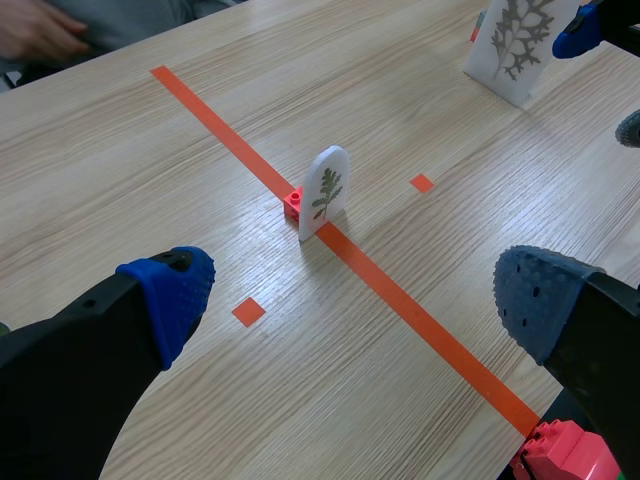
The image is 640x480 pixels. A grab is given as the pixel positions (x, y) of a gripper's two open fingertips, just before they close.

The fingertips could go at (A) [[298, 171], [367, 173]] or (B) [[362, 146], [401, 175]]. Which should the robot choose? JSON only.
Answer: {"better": "A", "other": "misses"}

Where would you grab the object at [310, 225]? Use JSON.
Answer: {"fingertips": [[295, 206], [353, 157]]}

